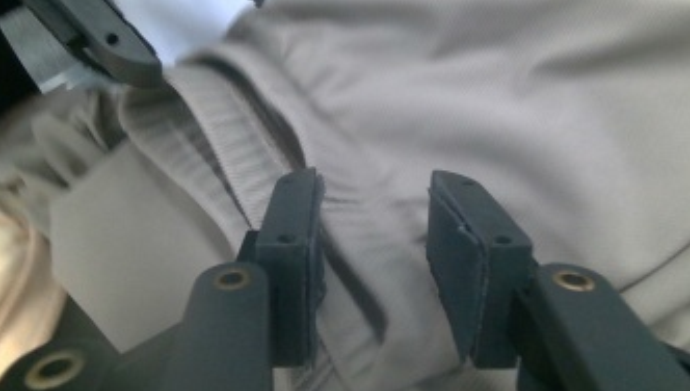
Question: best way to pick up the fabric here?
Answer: Pinch a raised fold gently.

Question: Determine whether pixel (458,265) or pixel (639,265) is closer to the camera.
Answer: pixel (458,265)

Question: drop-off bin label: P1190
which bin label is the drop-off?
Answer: P1190

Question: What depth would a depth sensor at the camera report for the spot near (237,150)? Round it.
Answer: 14 centimeters

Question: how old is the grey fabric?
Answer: Can't tell its age from a photo.

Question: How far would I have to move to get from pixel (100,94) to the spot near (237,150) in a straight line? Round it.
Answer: 21 centimeters

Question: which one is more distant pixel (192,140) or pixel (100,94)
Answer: pixel (100,94)

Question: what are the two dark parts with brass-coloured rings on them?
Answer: They look like the gripper's own fingers.

